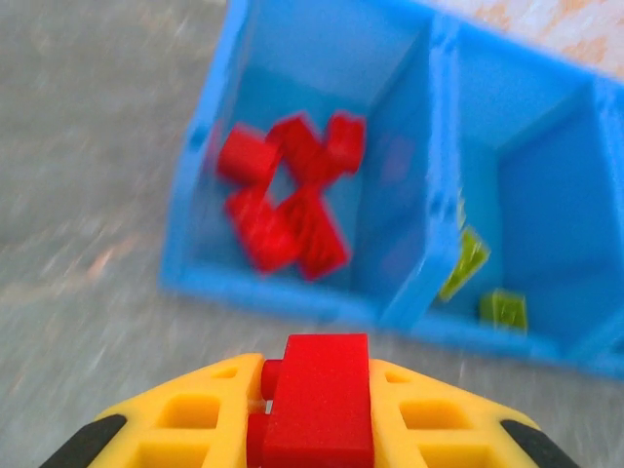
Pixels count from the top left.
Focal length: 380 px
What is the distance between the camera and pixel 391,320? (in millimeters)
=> It's about 251 mm away.
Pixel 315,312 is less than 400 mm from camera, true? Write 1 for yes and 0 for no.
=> 1
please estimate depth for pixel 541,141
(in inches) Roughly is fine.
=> Estimated at 14 in.
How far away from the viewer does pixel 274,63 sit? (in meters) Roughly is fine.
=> 0.35 m.
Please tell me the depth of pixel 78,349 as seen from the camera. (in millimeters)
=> 249 mm from the camera.
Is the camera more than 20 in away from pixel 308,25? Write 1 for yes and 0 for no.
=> 0
